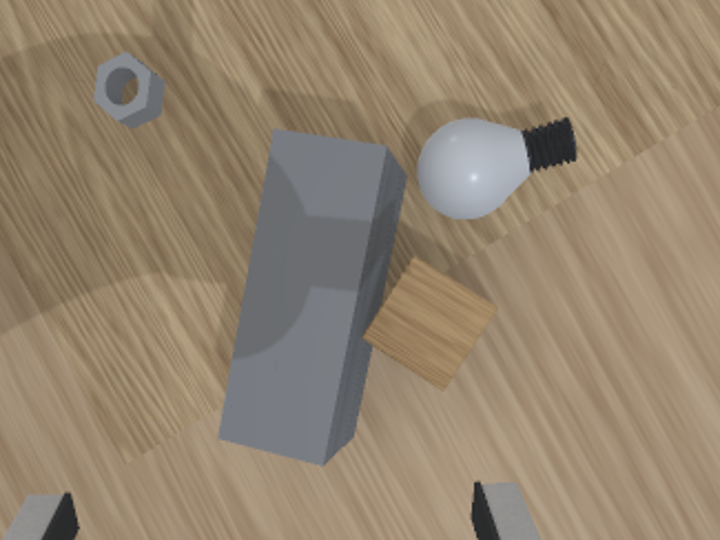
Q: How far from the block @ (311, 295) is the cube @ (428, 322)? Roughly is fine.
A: About 0.04 m.
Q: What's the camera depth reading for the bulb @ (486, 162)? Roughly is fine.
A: Approximately 0.25 m.
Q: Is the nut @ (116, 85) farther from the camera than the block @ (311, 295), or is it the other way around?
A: That would be the nut.
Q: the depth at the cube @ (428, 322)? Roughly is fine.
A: 0.25 m from the camera.
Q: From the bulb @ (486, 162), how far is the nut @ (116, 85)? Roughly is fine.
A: I get 0.17 m.
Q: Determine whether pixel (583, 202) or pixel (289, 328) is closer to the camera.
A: Pixel (289, 328).
